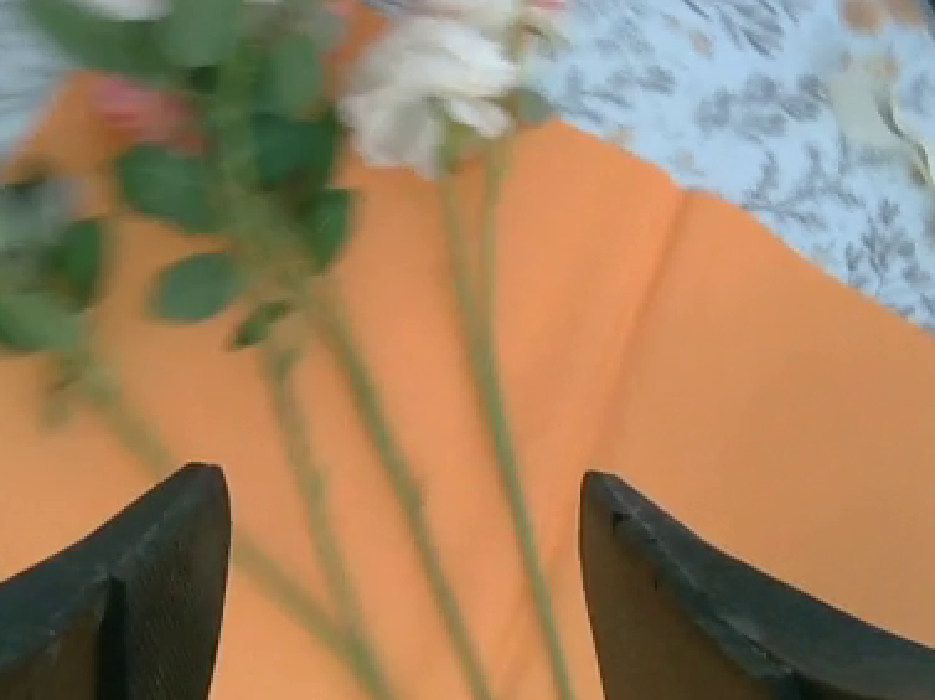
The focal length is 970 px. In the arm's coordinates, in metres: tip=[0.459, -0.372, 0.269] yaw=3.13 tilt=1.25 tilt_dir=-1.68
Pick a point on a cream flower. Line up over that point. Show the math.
Cream flower: pixel (432, 70)
Going straight down, the gripper lands at: (217, 637)
Offset right in the image ≈ 0.067 m
Offset up in the image ≈ 0.231 m
Image right, in the arm's axes = (cos(yaw), sin(yaw)) = (cos(3.13), sin(3.13)) = (-1.000, 0.012)
Image up, in the arm's axes = (-sin(yaw), cos(yaw)) = (-0.012, -1.000)
Move = offset right × image right + offset up × image up = 0.067 × (-1.000, 0.012) + 0.231 × (-0.012, -1.000) = (-0.070, -0.230) m
Target = tip + move = (0.459, -0.372) + (-0.070, -0.230) = (0.389, -0.602) m
Length of the move = √((-0.070)² + (-0.230)²) = 0.240 m
Lined up before moving (within 0.02 m)? 0.240 ≥ 0.02, so no
